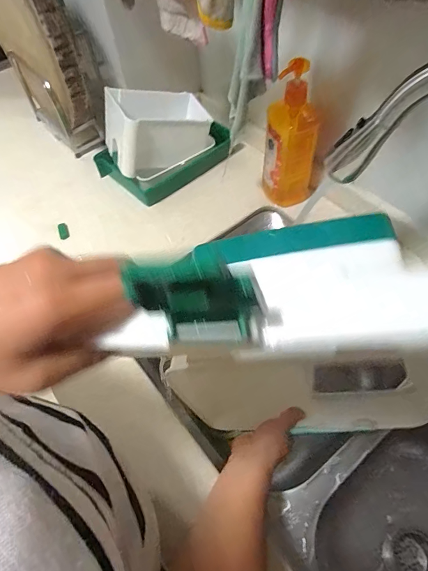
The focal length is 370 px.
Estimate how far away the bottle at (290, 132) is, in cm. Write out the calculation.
Endpoints: (298, 57), (286, 207)
Physical size ≈ 26.2 cm
Apparent size = sqrt((298 - 286)^2 + (207 - 57)^2) = 150 px
Depth = focal length * physical size / apparent size = 370 * 26.2 / 150 = 64.6 cm
